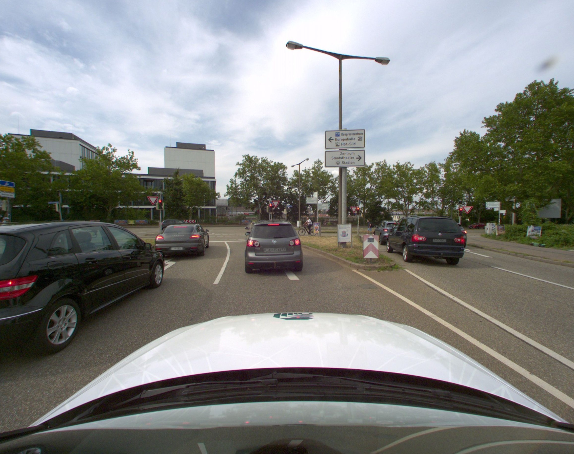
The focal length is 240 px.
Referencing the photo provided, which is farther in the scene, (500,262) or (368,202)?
(368,202)

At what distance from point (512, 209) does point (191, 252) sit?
4665cm

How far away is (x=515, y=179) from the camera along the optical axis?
114 ft

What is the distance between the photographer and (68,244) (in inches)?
134

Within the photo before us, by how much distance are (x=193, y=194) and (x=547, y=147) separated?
168 ft

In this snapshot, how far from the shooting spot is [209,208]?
6192 centimetres

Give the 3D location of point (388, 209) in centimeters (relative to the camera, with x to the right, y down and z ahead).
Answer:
(2417, -419, 5633)

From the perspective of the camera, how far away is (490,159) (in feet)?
115

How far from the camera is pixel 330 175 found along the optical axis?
48090mm

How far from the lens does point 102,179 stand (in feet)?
115

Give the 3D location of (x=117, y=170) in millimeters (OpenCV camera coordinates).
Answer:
(-29089, -9554, 41289)

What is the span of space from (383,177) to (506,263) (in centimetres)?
4432

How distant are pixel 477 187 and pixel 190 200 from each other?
44429 mm

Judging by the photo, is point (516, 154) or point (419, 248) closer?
point (419, 248)

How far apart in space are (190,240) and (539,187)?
146ft

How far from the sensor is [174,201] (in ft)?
142

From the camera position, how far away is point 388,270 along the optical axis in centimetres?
725

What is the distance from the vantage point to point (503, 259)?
10183 mm

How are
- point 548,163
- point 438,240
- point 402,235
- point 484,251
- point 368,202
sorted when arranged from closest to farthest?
point 438,240, point 402,235, point 484,251, point 548,163, point 368,202

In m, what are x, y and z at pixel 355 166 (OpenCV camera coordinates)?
(3.27, -2.85, 11.28)

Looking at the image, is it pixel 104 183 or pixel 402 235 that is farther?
pixel 104 183

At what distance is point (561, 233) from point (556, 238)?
223 cm

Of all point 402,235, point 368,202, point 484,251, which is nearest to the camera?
point 402,235
